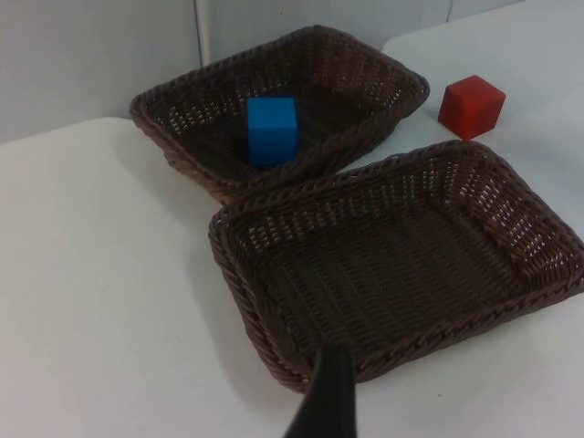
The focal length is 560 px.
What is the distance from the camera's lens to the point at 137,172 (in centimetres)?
61.1

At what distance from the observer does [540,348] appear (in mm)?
484

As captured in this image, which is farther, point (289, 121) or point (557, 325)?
point (289, 121)

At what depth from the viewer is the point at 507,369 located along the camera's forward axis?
46.9cm

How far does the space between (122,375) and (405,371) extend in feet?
0.75

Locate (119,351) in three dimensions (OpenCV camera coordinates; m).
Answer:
(-0.145, 0.101, 0.465)

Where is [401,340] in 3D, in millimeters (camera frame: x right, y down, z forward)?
(77, 81, 409)

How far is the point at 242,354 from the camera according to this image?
1.535 feet

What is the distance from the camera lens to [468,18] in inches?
34.41

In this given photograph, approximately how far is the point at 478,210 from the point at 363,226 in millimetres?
117

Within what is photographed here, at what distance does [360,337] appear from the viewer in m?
0.47

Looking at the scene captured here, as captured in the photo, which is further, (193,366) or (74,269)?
(74,269)

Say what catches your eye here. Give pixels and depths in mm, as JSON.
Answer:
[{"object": "blue cube", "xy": [274, 130], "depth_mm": 561}, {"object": "red cube", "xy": [471, 106], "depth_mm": 639}]

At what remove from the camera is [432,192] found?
57.2cm

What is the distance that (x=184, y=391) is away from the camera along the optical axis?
0.44 metres

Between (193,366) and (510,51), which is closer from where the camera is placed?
(193,366)

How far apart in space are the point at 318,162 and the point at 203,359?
21.2 cm

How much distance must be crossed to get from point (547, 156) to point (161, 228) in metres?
0.45
